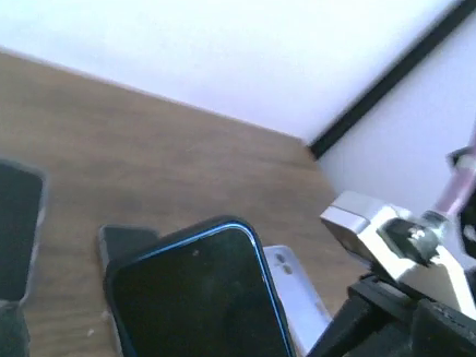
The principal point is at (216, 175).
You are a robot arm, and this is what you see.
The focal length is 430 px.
[request] the fingertips are the origin. camera axes are x right, y down, z forward. where is the dark phone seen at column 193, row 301, in centimetres?
[reply] (-1.1, 2.4, 10.2)
